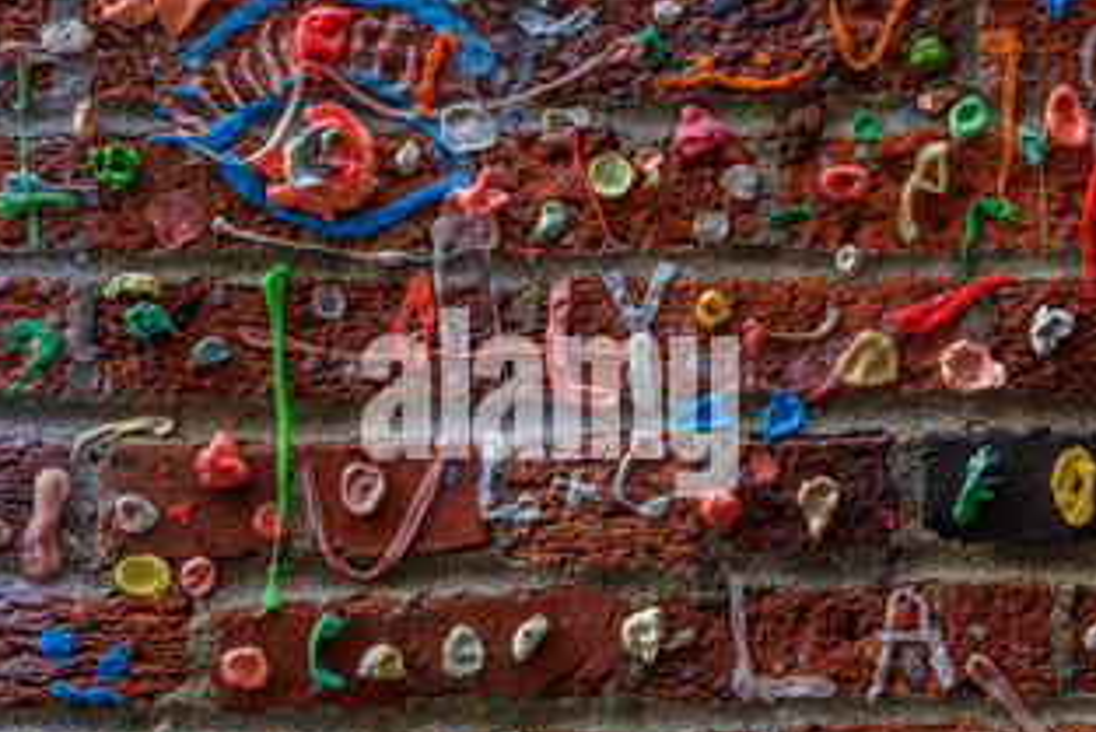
<question>I'd like the distance from the camera to the blue gum outline drawing at pixel (264, 106). Give it in mm. No need to be exact. Leave out the unit.</question>
<answer>956</answer>
<question>Along the viewing direction, how far away is the stretched gum strand at pixel (281, 422)? Give it in mm. No need to be exact. Leave out the unit.</question>
<answer>951</answer>
<question>Estimate the distance between the camera and the spot at pixel (796, 243). Give it in mm. No need to be exact. Leave out the unit.</question>
<answer>951</answer>
<question>Is the spot at pixel (257, 323) less than 700 millimeters away from where the picture was taken?</question>
<answer>No.</answer>
